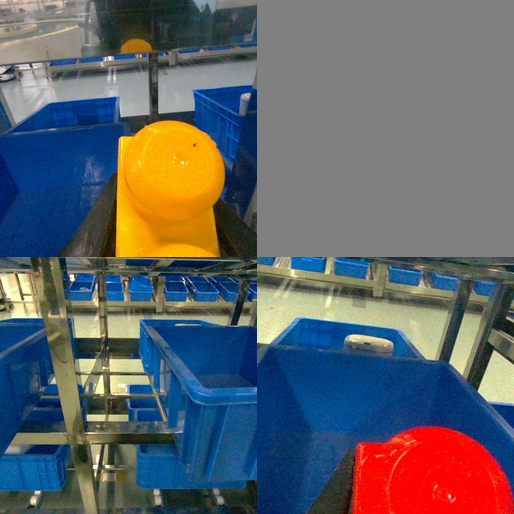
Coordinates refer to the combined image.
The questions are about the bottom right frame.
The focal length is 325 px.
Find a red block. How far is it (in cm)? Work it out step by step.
Position in the image: (429, 502)
Opposite edges: (352, 500), (513, 500)
Apparent span = 513 − 352 = 161 px
Real span ≈ 3.3 cm
Distance = focal length × real span ÷ apparent span = 325 × 3.3 ÷ 161 = 6.7 cm
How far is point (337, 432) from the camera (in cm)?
66.0
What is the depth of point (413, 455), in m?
0.070
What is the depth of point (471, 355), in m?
1.064
